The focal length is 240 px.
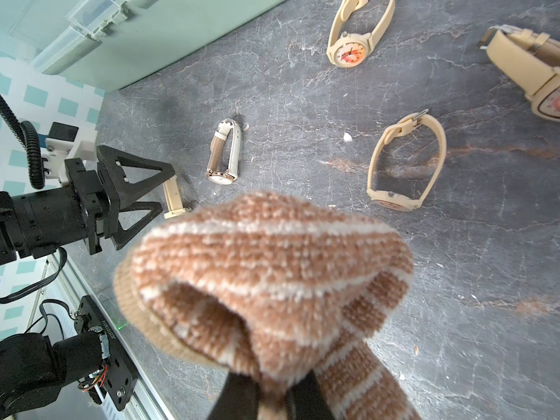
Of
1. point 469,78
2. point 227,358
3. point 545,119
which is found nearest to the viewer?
point 227,358

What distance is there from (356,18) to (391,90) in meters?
0.082

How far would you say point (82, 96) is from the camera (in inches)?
19.18

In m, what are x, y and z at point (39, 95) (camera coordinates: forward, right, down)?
(0.447, -0.485, -0.214)

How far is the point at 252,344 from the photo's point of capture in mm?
65

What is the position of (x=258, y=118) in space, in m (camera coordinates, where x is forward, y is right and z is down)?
(0.296, -0.029, -0.108)

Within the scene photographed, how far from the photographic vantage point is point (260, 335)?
0.062 metres

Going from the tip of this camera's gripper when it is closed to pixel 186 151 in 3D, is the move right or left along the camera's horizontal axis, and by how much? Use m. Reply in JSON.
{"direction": "left", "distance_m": 0.142}

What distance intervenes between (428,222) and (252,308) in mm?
206

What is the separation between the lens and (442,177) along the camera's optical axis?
0.210 meters

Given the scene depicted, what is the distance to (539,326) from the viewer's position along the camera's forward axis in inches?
7.16

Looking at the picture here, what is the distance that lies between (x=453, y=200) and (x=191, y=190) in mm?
312

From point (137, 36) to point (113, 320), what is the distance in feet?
1.610

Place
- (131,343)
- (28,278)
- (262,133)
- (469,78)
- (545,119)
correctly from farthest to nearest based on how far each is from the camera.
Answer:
(28,278) → (131,343) → (262,133) → (469,78) → (545,119)

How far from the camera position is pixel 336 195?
0.799 ft

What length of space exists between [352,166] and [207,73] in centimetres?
26.2

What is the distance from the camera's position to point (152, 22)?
281mm

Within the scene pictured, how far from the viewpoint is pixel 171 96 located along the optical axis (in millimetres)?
395

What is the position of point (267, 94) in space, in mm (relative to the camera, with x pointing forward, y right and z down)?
(291, -16, -135)

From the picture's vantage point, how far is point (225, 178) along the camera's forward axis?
0.974ft

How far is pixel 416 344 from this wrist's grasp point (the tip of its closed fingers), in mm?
183

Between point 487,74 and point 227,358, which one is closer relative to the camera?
point 227,358

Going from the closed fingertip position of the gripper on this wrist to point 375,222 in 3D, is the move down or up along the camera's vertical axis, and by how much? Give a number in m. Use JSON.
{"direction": "up", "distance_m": 0.045}

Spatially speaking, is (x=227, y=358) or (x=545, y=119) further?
(x=545, y=119)

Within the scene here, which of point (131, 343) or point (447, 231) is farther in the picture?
point (131, 343)

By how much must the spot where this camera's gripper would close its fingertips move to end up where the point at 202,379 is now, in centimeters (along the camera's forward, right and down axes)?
(26.0, -11.4, 19.0)

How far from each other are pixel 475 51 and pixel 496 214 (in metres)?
0.126
